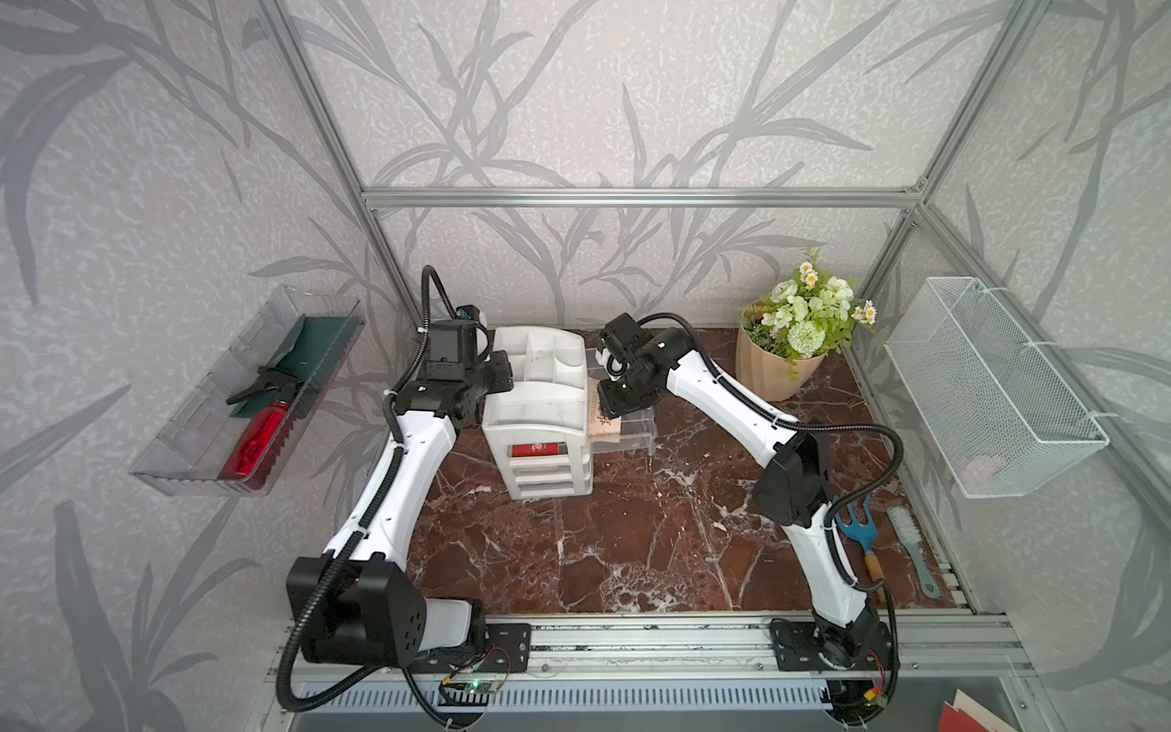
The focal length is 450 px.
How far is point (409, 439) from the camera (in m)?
0.508
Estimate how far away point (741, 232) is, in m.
1.055
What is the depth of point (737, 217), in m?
1.026
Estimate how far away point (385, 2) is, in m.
0.723
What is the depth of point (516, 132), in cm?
87.8
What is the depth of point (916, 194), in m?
0.950
